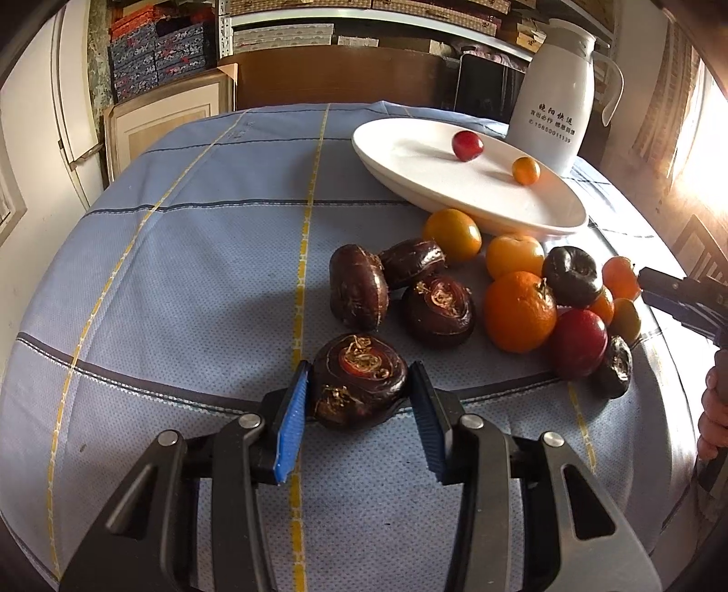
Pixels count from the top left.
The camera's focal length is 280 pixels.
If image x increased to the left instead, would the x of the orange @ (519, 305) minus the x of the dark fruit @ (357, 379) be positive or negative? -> negative
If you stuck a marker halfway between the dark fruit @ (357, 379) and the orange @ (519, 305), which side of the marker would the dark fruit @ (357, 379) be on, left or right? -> left
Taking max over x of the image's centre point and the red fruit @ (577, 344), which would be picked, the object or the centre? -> the object
